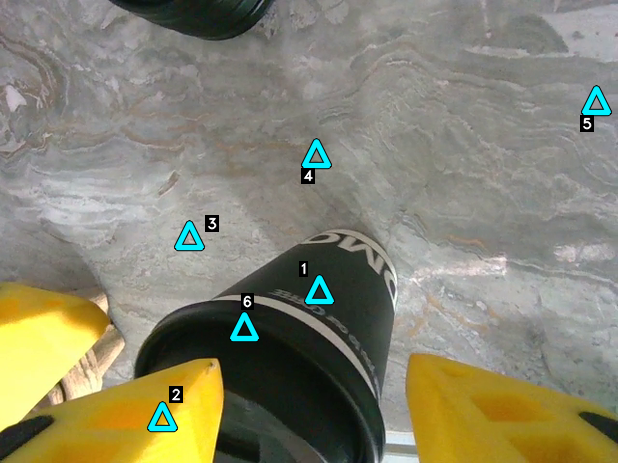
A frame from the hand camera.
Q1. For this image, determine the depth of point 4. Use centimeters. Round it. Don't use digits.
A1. twenty-one centimetres

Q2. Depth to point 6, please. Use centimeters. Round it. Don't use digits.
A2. eleven centimetres

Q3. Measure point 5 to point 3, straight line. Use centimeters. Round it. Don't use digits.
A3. twenty-three centimetres

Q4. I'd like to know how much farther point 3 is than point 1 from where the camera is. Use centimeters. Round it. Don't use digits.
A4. twelve centimetres

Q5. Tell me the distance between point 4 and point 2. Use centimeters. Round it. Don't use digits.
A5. sixteen centimetres

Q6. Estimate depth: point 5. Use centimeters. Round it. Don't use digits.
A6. fifteen centimetres

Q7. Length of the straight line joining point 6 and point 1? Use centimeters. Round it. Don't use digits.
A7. three centimetres

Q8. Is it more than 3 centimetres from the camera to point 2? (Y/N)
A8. Y

